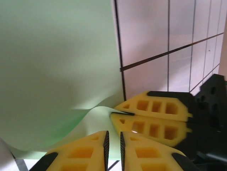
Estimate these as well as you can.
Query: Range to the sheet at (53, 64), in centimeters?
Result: 9.1
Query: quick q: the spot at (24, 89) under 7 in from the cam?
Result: Yes
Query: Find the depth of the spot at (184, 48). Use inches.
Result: 9.5
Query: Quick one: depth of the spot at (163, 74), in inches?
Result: 7.9
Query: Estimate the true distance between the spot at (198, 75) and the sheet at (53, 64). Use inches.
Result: 13.3
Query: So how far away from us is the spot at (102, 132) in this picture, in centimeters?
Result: 8.7
